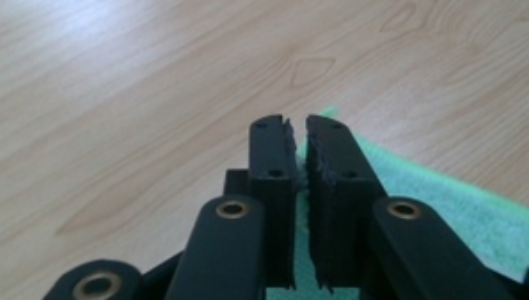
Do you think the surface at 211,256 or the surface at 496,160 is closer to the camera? The surface at 211,256 is in front.
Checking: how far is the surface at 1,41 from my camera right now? Close to 215 millimeters.
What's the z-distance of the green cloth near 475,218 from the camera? The green cloth near 475,218 sits about 169 millimeters away.
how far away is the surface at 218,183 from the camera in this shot That's 174 millimeters.
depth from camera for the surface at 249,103 198 millimeters or so.
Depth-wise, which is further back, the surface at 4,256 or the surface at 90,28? The surface at 90,28 is further away.
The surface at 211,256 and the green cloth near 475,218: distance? I'd say 144 millimeters.
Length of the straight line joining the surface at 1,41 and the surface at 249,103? The distance is about 140 millimeters.
